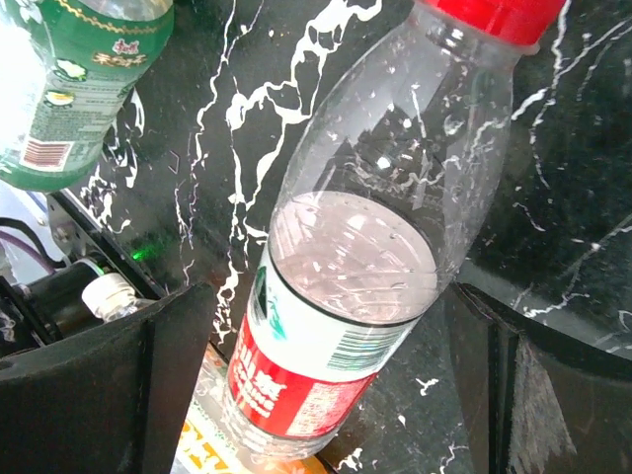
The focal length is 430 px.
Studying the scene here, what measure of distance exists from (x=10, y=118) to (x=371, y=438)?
25.9 centimetres

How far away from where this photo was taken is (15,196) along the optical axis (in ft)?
1.581

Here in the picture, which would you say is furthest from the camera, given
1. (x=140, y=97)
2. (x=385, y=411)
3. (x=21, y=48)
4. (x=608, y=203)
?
(x=140, y=97)

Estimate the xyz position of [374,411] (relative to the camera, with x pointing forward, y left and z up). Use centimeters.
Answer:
(23.6, -3.3, -9.7)

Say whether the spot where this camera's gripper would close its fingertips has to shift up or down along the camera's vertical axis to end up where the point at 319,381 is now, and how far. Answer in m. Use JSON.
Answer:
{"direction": "down", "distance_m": 0.032}

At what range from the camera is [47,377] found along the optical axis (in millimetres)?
71

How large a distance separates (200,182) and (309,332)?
147mm

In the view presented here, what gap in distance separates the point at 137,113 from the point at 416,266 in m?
0.217

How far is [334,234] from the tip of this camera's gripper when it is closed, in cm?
3.7

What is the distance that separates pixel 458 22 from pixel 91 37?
14.7 cm

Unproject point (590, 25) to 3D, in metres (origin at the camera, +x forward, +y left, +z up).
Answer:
(0.109, -0.073, 0.057)

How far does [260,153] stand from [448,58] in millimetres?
129

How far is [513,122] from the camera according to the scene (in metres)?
0.131

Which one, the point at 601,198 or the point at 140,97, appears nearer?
the point at 601,198

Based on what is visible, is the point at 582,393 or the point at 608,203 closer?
the point at 582,393

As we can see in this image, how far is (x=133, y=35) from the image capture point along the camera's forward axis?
7.04 inches

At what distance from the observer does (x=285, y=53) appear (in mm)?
178

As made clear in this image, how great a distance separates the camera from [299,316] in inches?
5.25

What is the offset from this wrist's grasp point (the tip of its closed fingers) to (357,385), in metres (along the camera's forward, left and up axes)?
(0.009, -0.012, -0.037)

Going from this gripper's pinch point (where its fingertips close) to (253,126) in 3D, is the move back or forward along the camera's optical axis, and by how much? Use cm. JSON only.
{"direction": "forward", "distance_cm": 5.7}

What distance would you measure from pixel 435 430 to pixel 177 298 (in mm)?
154

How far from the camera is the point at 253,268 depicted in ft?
0.833

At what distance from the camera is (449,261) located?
121 millimetres

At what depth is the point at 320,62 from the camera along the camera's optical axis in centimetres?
16.8

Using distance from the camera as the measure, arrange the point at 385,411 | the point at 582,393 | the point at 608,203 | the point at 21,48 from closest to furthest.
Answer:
the point at 582,393 → the point at 608,203 → the point at 21,48 → the point at 385,411

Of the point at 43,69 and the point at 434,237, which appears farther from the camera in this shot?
the point at 43,69

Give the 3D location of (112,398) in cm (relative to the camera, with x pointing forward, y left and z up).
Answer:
(8.8, 4.1, -3.2)
